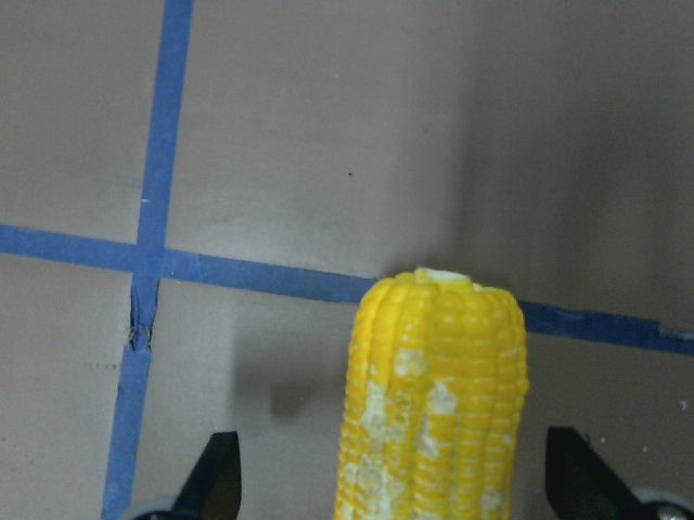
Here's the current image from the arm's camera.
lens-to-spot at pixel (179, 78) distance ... 172mm
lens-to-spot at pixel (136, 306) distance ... 176mm
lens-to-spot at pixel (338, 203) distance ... 171mm
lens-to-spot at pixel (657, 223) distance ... 167mm
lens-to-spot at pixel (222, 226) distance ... 173mm
